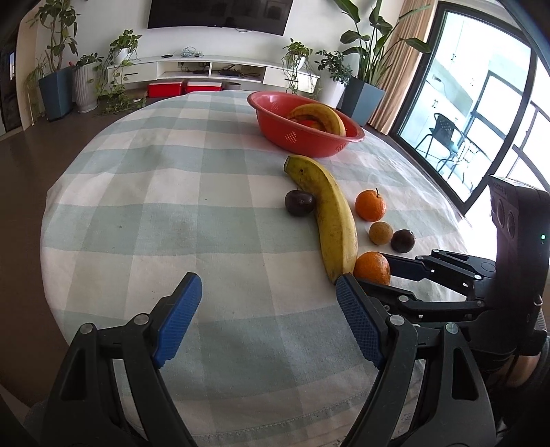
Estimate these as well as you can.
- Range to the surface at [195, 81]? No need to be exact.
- about 1.62 m
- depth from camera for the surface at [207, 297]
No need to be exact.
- about 0.14 m
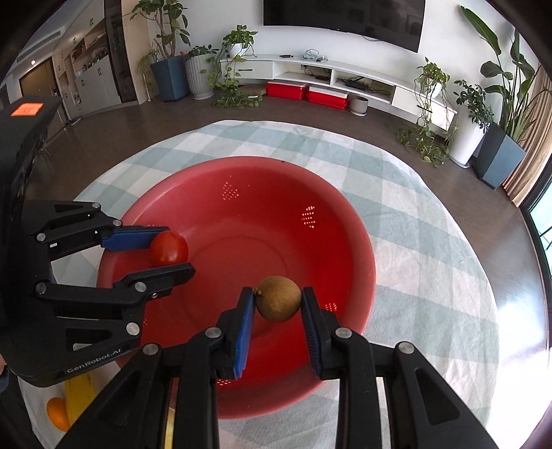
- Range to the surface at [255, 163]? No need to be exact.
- about 0.18 m
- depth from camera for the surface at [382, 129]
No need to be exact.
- about 1.36 m
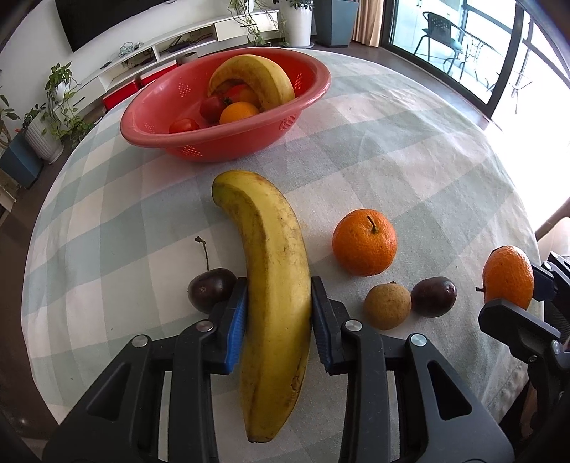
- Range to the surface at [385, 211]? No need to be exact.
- about 0.15 m
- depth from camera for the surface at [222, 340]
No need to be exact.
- about 0.07 m
